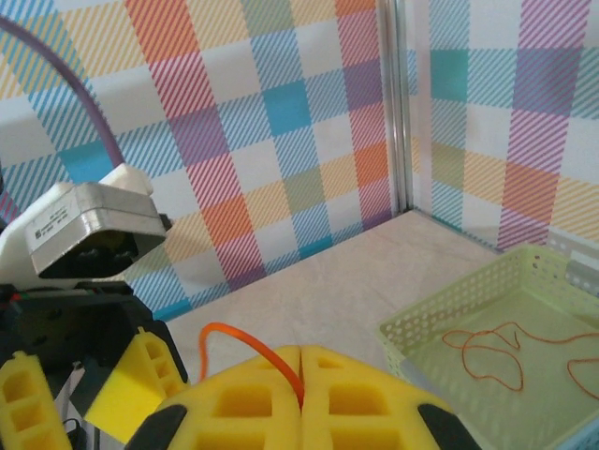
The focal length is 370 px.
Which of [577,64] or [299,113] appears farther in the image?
[299,113]

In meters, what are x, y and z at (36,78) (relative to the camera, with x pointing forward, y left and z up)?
(0.518, 0.369, 0.210)

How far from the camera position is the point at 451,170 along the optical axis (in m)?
0.739

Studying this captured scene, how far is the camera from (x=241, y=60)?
0.627 metres

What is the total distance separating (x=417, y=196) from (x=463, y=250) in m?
0.210

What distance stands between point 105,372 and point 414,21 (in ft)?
2.447

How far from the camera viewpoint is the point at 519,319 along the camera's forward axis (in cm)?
53.2

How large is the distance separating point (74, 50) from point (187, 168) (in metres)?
0.236

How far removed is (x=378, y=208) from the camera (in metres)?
0.899

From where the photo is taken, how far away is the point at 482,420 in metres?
0.424

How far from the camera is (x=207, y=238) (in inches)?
28.68

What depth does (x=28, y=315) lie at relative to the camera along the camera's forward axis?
15.6 centimetres

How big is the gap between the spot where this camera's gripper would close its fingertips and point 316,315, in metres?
0.548

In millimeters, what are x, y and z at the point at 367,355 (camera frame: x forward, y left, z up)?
(536, -106, -189)

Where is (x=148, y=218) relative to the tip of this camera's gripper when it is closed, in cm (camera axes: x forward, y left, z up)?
(7.2, 6.7, 3.8)

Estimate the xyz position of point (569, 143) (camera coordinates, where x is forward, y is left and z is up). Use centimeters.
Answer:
(51.5, -38.8, 11.6)

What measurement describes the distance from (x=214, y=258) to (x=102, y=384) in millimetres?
560

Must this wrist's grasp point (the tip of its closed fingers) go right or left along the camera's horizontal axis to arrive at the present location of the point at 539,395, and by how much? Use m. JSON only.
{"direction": "right", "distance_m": 0.290}

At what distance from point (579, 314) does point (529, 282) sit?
0.075 meters

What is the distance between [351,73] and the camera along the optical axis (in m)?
0.727

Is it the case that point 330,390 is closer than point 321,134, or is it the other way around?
point 330,390

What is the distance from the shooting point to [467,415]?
43.2cm

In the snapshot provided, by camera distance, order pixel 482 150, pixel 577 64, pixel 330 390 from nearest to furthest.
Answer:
1. pixel 330 390
2. pixel 577 64
3. pixel 482 150

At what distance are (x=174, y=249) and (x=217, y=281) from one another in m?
0.122

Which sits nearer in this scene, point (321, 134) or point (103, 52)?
point (103, 52)

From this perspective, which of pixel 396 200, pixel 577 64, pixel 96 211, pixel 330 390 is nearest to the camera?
pixel 330 390

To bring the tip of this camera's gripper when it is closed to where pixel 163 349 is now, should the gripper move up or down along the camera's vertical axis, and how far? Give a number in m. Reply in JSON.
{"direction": "down", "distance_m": 0.032}
